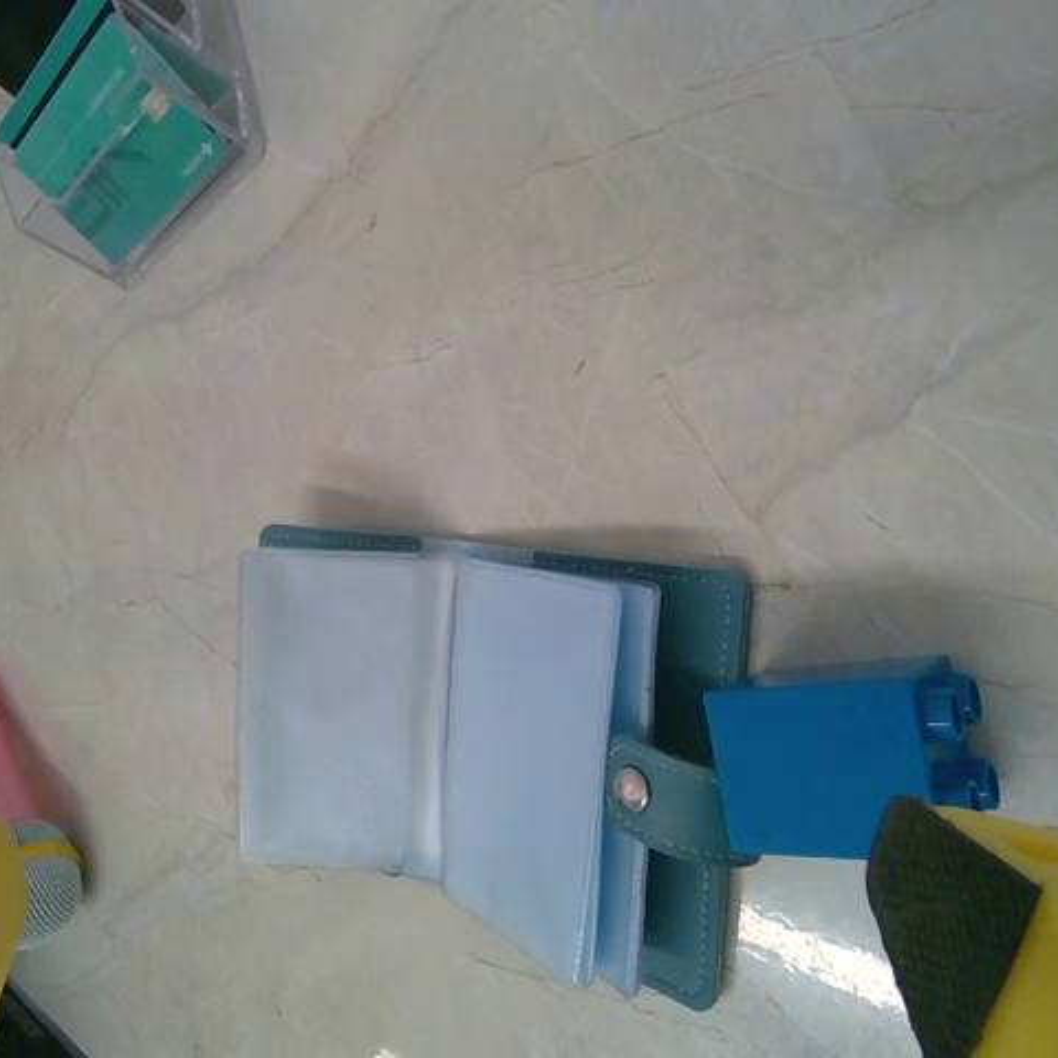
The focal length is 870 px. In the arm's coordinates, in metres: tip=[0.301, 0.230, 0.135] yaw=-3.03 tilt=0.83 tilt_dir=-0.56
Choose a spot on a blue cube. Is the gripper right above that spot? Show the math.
Blue cube: pixel (823, 743)
Spot straight below the gripper: (771, 722)
Gap right in the picture ≈ 0.009 m
Gap up in the picture ≈ -0.003 m
Picture right, in the arm's axes = (cos(yaw), sin(yaw)) = (cos(-3.03), sin(-3.03)) = (-0.994, -0.111)
Picture up, in the arm's axes = (-sin(yaw), cos(yaw)) = (0.111, -0.994)
Move = gap right × picture right + gap up × picture up = 0.009 × (-0.994, -0.111) + (-0.003) × (0.111, -0.994) = (-0.009, 0.002) m
New position = tip + move = (0.301, 0.230) + (-0.009, 0.002) = (0.292, 0.232) m
Distance to move = √((-0.009)² + 0.002²) = 0.009 m
Lined up (within 0.02 m)? 0.009 < 0.02, so yes
